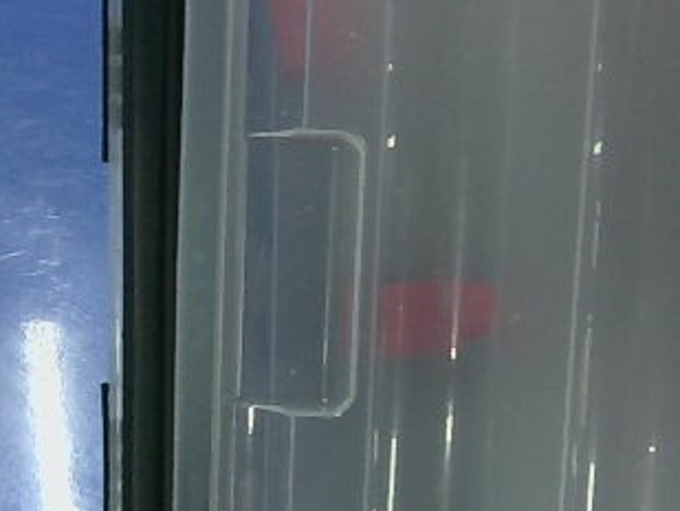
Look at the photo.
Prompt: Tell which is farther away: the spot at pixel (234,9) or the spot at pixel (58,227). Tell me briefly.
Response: The spot at pixel (58,227), I'd say.

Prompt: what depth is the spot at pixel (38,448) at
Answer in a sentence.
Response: It's 18.5 inches away.

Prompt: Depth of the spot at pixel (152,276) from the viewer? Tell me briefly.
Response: Somewhere near 11.8 inches.

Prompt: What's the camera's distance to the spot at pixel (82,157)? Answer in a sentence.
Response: The camera is 18.5 inches from the spot at pixel (82,157).

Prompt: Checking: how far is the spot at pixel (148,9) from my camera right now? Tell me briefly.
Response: Roughly 11.7 inches.

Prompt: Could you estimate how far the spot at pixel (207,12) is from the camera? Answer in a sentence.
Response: Its depth is about 11.9 inches.

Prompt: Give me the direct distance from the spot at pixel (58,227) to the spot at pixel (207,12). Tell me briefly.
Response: approx 7.8 inches

